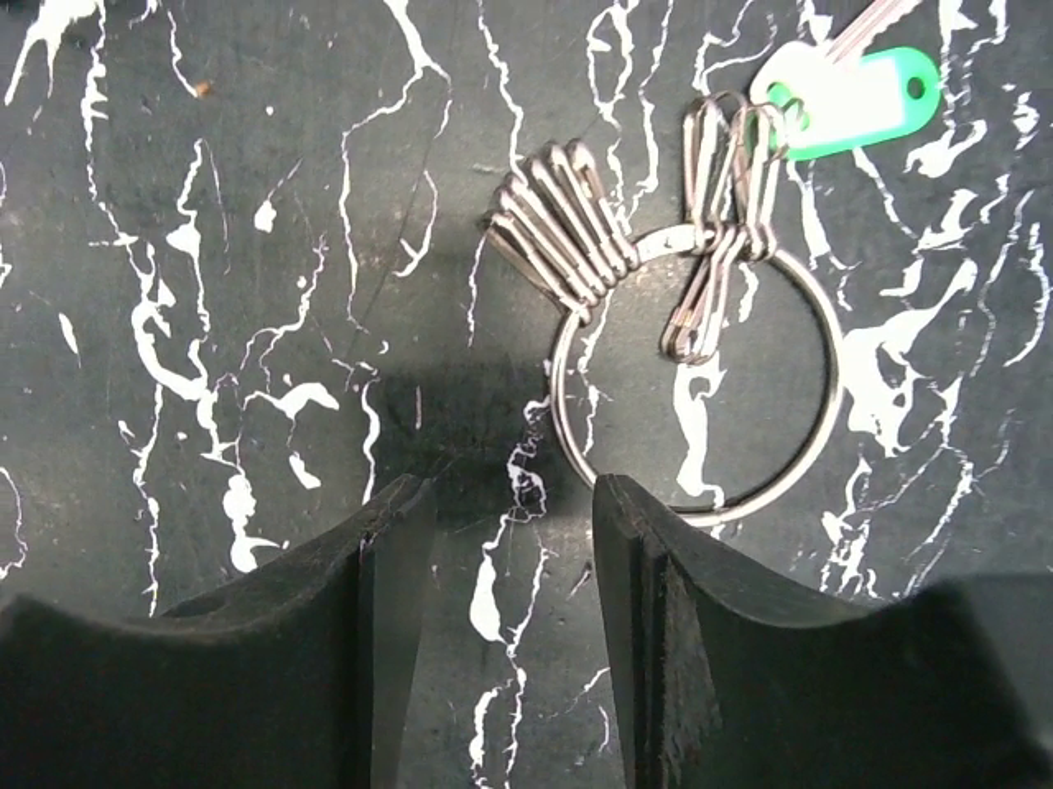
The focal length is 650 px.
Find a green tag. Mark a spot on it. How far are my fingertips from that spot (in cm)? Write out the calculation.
Where the fingertips would meet: at (492, 473), depth ≈ 14.9 cm
Green tag: at (879, 99), depth ≈ 16.9 cm
Forward = object depth - fingertip depth = 16.9 - 14.9 = 2.0 cm
Right of the fingertips ≈ 10.1 cm
Down from the fingertips ≈ -9.6 cm
Straight-line distance = √(forward² + right² + down²) = √(2.0² + 10.1² + (-9.6)²) = 14.1 cm
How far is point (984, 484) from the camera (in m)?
0.19
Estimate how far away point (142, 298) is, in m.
0.17
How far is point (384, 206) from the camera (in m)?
0.17
